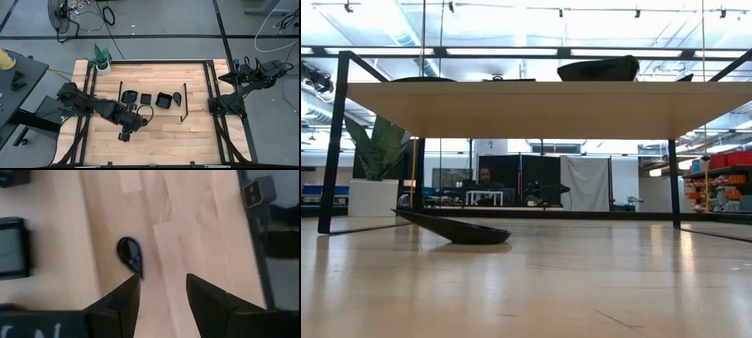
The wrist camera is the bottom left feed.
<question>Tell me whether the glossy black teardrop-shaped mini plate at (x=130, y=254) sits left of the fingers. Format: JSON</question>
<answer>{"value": true}</answer>
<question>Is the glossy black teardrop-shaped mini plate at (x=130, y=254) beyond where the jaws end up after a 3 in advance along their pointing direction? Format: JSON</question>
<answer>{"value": true}</answer>
